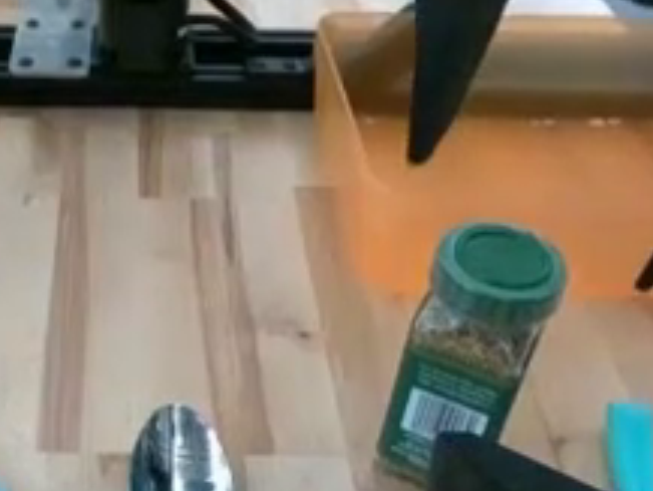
<question>Check which of the point at 302,287 and the orange tray at 612,134 is farther from the camera.
(A) the point at 302,287
(B) the orange tray at 612,134</question>
<answer>(B) the orange tray at 612,134</answer>
<question>Is the point at 88,161 more remote from the camera than the point at 109,393?
(A) Yes
(B) No</question>
<answer>(A) Yes</answer>
<question>Give me the range from the camera to the point at 145,384.
(A) 428 mm
(B) 281 mm
(C) 650 mm</question>
<answer>(A) 428 mm</answer>
<question>Camera-to-point at 543,350 range?
(A) 485 mm
(B) 263 mm</question>
<answer>(A) 485 mm</answer>
<question>How far is the point at 591,369 from where the picture was taken?
(A) 1838 mm
(B) 940 mm
(C) 480 mm</question>
<answer>(C) 480 mm</answer>
